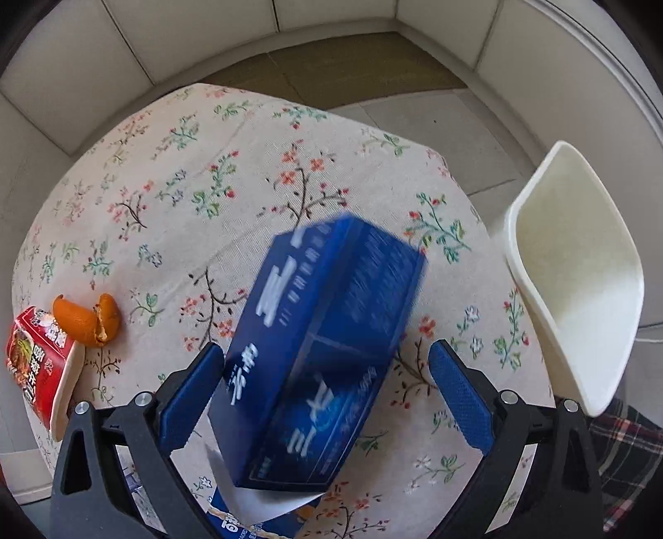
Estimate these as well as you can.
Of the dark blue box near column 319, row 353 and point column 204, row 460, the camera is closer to the dark blue box near column 319, row 353.
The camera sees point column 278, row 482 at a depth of 72 mm.
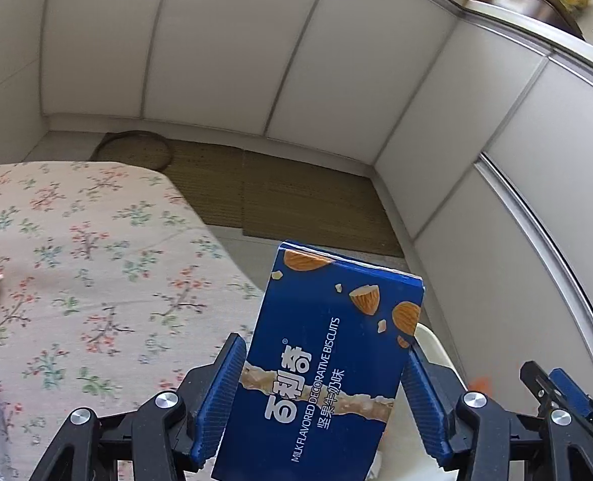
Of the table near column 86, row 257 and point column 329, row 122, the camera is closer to the table near column 86, row 257.
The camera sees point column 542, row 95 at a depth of 425 mm.
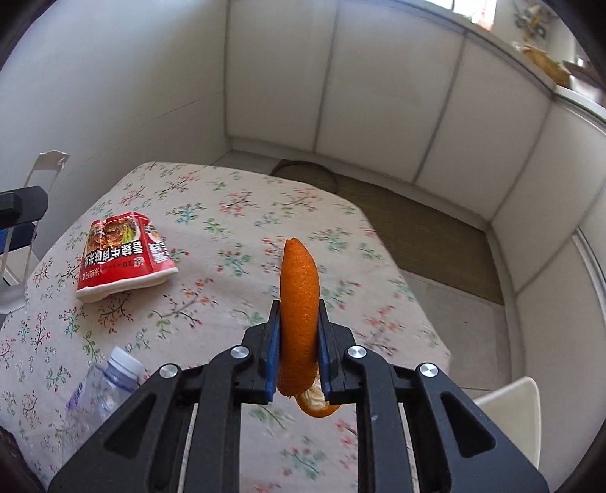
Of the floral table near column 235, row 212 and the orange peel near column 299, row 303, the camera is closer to the orange peel.
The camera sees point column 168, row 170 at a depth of 363 mm.
